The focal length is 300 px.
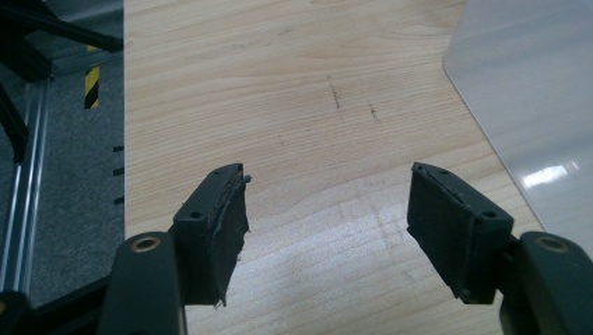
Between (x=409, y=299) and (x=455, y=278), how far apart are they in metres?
0.084

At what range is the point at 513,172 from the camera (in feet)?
0.559

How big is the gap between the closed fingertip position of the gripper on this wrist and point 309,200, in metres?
0.067

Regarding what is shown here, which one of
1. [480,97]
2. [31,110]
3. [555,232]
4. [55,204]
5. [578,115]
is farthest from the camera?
[31,110]

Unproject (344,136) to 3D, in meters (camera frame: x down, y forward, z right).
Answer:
(-0.020, 0.195, 0.031)

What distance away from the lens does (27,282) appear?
811 mm

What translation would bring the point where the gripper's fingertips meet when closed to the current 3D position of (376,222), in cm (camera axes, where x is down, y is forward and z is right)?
(2.4, 5.7, 3.5)

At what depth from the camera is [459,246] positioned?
0.076 meters

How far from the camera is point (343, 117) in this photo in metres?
0.201

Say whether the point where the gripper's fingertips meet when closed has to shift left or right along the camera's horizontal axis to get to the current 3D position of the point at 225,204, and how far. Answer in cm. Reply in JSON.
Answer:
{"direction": "left", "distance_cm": 2.9}

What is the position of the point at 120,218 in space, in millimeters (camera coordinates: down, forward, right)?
(147, 855, -499)

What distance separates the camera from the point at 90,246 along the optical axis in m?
0.833

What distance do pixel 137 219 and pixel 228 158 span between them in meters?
0.067

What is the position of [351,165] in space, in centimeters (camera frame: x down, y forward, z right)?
(-0.1, 18.6, 3.3)

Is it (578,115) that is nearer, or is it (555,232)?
(578,115)

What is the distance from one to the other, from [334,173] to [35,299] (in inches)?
39.10

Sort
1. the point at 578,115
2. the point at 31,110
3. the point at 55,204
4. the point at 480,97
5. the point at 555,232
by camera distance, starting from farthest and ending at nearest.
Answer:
1. the point at 31,110
2. the point at 55,204
3. the point at 480,97
4. the point at 555,232
5. the point at 578,115

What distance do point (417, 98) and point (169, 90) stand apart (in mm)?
178

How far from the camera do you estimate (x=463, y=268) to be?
0.075 meters

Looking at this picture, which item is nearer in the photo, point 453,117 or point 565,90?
point 565,90

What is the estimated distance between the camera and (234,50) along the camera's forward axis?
23.8 cm

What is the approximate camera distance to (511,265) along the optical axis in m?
0.068

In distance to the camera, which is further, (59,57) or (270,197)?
(59,57)

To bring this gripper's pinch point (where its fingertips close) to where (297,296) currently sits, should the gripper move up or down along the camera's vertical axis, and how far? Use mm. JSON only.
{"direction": "down", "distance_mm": 60}

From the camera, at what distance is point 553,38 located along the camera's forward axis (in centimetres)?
12.5

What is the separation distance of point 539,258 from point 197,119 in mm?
200

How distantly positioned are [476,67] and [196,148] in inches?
7.09
